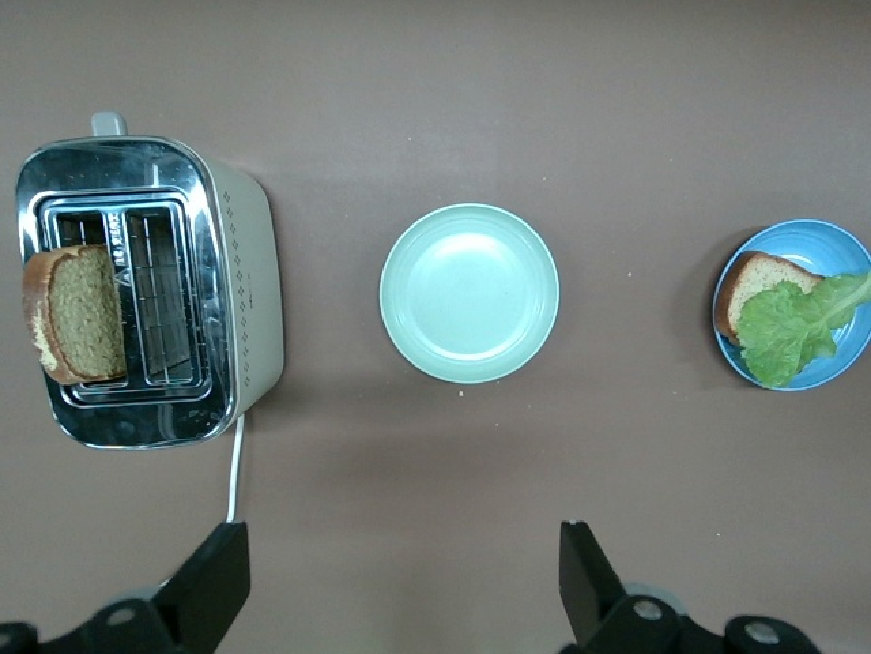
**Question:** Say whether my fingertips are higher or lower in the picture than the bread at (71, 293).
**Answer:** lower

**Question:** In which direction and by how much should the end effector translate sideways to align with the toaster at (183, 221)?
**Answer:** 18.8 centimeters left

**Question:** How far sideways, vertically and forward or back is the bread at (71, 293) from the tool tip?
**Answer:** 26.1 centimeters left / 7.1 centimeters up / 22.7 centimeters forward

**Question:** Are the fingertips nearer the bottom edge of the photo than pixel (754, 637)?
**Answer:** no

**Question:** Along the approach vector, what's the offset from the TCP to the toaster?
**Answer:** 25.2 centimeters

